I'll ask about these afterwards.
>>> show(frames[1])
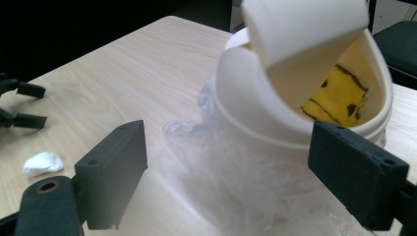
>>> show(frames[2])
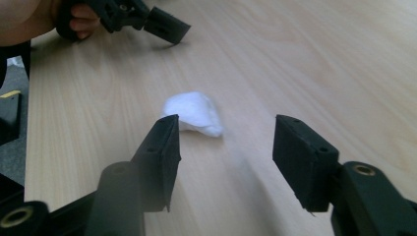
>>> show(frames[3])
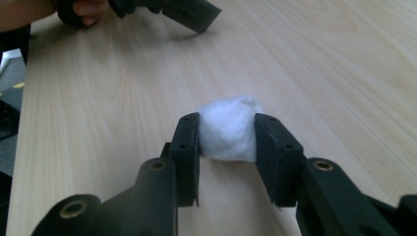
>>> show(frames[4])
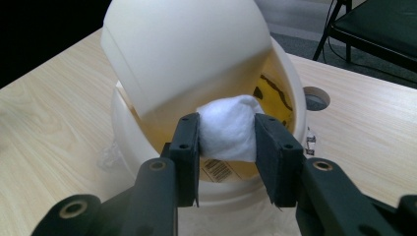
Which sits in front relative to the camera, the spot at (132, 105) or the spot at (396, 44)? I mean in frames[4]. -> The spot at (132, 105) is closer to the camera.
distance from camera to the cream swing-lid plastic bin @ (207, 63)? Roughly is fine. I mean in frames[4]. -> The camera is 0.11 m from the cream swing-lid plastic bin @ (207, 63).
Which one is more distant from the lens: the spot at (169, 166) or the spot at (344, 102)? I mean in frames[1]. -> The farther one is the spot at (169, 166).
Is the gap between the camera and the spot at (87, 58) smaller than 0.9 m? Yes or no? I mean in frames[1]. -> Yes.
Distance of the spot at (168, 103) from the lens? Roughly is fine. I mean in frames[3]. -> The depth is 0.15 m.
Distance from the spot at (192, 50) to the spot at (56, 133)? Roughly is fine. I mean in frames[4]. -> That's roughly 0.35 m.
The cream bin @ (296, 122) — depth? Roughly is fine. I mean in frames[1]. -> Estimated at 0.13 m.
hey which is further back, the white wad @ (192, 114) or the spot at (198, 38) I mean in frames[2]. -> the spot at (198, 38)
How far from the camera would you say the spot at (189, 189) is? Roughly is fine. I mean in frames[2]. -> About 0.14 m from the camera.
